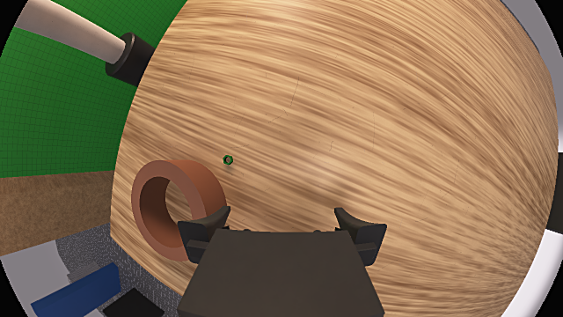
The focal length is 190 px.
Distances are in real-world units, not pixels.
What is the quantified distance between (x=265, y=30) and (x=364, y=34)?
0.124m

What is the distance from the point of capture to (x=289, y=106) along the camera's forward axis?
19.0 centimetres

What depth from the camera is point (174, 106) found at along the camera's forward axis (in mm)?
205

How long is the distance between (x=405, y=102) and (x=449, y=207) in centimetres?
15.0

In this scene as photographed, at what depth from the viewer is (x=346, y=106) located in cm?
18.3

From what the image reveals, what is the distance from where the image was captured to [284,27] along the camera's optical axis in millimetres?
190

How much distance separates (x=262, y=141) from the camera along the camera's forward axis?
19.3 centimetres

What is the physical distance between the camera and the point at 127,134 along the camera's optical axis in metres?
0.216

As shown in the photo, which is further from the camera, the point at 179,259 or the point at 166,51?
the point at 166,51

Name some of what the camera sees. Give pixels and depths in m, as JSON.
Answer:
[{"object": "nut", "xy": [224, 159], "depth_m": 0.193}]

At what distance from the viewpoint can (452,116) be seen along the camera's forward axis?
0.546 feet

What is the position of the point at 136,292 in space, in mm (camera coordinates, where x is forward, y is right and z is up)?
(1226, -1608, -1491)

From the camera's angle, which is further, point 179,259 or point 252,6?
point 252,6

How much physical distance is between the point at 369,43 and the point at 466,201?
0.252 metres

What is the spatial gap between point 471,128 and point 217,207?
347mm

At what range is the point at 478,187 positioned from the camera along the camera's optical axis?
16.0cm

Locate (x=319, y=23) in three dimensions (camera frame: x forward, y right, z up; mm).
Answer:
(185, 47, 167)
